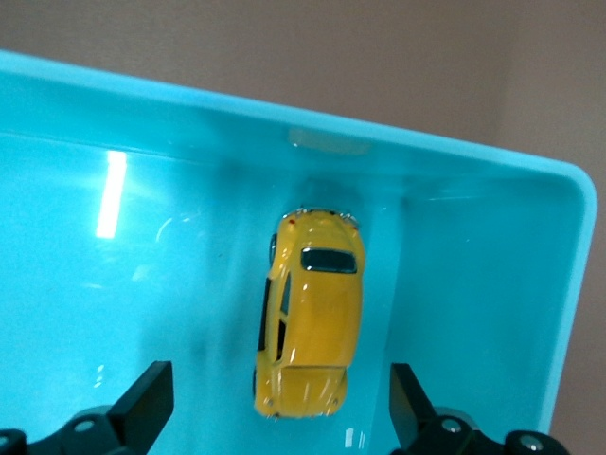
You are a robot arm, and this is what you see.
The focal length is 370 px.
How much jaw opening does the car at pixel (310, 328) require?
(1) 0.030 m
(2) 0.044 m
(2) 0.044 m
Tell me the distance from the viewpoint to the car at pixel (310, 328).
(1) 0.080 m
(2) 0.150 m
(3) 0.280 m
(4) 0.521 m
(2) 0.150 m
